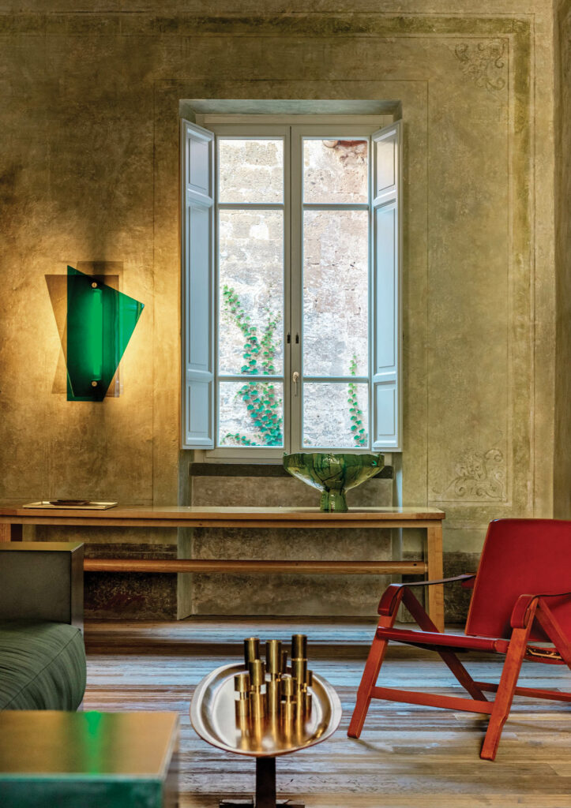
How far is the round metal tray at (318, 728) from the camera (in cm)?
191.0
